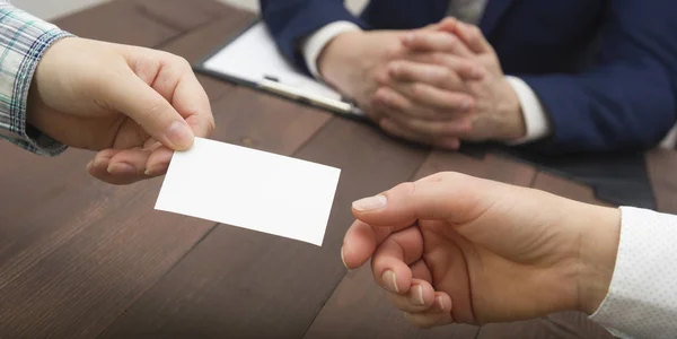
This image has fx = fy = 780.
Identify whichever of the pen on clipboard and the white blank business card near 251,190 lies farther from the camera.
The pen on clipboard

What is the true length of the white blank business card near 251,190, not its size in pixels?
Roughly 0.094m

Depth reading at the white dress shirt cuff near 529,112?
Roughly 0.612m

Judging from the image, how far is the white blank business card near 251,190 from the white dress shirt cuff near 529,112?
Roughly 0.272m

